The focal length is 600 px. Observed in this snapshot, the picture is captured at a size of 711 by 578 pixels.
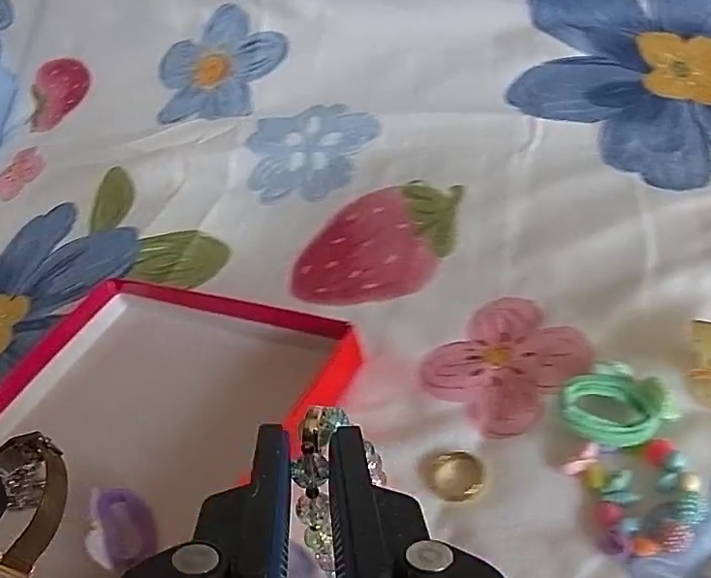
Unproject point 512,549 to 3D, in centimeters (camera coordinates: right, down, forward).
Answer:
(6.5, 10.3, 21.7)

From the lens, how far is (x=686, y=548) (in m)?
0.19

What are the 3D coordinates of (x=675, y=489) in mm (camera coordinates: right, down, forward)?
(132, 81, 208)

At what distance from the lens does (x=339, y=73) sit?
19.92 inches

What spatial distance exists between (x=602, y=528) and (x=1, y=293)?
50.1 cm

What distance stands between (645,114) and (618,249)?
0.15m

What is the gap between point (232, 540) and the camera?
0.08 m

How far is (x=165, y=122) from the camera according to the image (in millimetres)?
549

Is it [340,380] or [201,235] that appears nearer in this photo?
[340,380]

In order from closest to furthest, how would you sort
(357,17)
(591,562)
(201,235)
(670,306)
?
(591,562), (670,306), (201,235), (357,17)

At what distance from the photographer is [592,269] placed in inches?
12.11

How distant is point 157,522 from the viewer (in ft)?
0.89

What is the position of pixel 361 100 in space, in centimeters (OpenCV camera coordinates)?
(0.7, -15.8, 48.5)

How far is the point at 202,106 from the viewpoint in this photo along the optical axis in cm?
54.3

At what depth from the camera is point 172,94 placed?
22.20 inches

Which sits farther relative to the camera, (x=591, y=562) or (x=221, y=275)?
(x=221, y=275)

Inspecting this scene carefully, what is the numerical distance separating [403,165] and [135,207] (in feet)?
0.80

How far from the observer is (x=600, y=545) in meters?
0.21

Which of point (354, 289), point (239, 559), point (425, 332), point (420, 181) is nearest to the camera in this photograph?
point (239, 559)

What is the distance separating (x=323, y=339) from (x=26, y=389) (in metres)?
0.21

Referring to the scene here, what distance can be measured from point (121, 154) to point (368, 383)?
1.255 ft

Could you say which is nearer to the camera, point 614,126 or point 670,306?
point 670,306

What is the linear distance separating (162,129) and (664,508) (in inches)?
20.45
